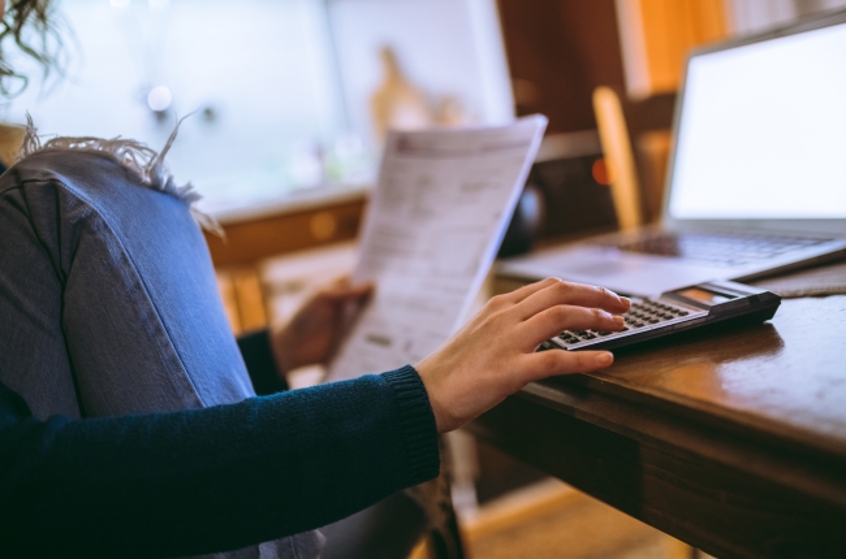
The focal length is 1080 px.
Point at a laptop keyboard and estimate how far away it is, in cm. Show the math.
Pixel: (719, 246)
Endpoints: (617, 246), (825, 241)
Size in pixels = √((825 − 617)² + (246 − 241)²) = 208 px
Actual size ≈ 20.1 cm
Depth = focal length × actual size / size in pixels = 1080 × 20.1 / 208 = 104.4 cm
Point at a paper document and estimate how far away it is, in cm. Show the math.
Pixel: (434, 238)
Endpoints: (355, 376), (488, 129)
Size in pixels = √((488 − 355)² + (376 − 129)²) = 281 px
Actual size ≈ 27.3 cm
Depth = focal length × actual size / size in pixels = 1080 × 27.3 / 281 = 104.9 cm
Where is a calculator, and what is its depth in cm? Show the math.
Pixel: (676, 315)
Endpoints: (538, 349), (780, 297)
Size in pixels = √((780 − 538)² + (349 − 297)²) = 248 px
Actual size ≈ 17.6 cm
Depth = focal length × actual size / size in pixels = 1080 × 17.6 / 248 = 76.6 cm
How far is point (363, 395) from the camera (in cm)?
73.6
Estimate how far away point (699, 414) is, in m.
0.657
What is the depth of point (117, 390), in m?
0.745
